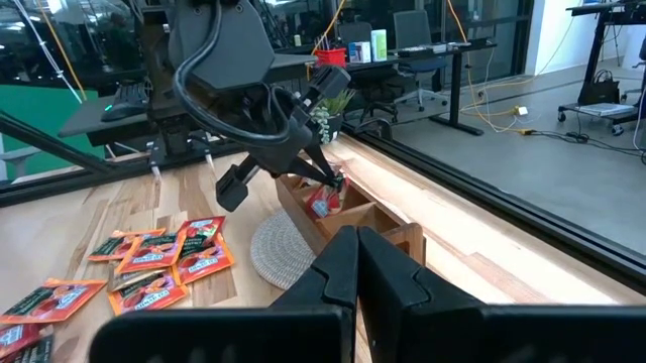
How far is the wooden tray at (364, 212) laterally from where the fingertips are, in metres? Positive means right.
0.026

Along the viewing direction, how far away is the wooden tray, in metres?
0.352

